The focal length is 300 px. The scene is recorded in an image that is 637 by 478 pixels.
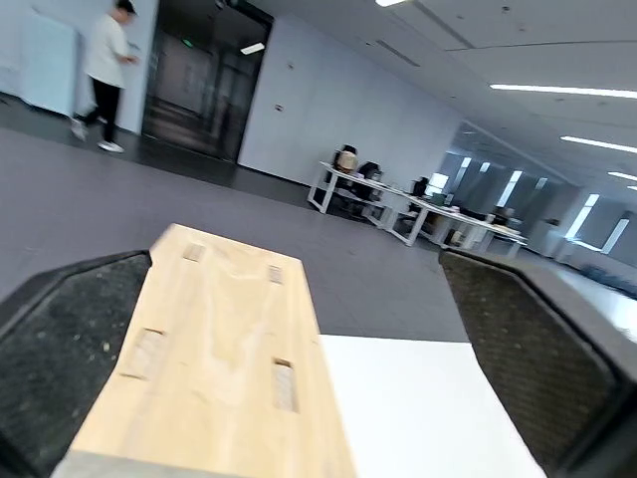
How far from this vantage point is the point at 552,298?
2.32 inches

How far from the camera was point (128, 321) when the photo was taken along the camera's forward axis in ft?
0.285

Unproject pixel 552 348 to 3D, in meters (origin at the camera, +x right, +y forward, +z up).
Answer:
(0.043, 0.055, -0.018)

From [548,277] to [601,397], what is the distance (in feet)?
0.097

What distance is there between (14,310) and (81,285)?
15mm

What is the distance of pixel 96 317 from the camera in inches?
2.91

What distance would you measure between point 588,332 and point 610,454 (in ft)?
0.059

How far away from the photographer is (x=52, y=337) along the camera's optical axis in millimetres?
60

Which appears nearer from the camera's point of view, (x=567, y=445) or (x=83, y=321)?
(x=567, y=445)

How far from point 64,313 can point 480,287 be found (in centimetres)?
9.6

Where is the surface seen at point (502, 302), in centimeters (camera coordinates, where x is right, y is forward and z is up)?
(4.3, 6.9, -1.2)

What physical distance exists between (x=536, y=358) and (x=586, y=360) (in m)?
0.011

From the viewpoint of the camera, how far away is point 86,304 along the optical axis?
7.0 cm

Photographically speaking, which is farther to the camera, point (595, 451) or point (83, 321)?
point (83, 321)

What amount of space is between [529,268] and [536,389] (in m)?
0.026

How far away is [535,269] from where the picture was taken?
2.76 inches

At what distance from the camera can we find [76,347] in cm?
6.6

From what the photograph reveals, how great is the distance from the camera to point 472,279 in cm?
8.1

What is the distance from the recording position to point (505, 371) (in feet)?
0.221

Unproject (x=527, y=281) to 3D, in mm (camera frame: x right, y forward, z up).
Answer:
(46, 64, -7)
